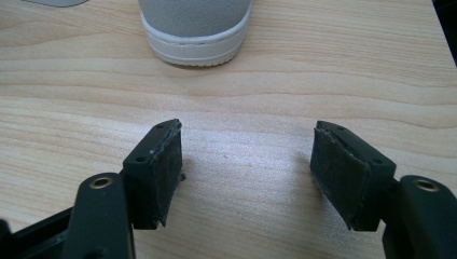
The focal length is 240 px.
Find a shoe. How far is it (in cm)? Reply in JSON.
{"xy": [195, 28], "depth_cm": 11.2}
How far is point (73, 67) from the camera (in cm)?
13.5
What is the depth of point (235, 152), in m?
0.110
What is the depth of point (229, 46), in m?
0.126
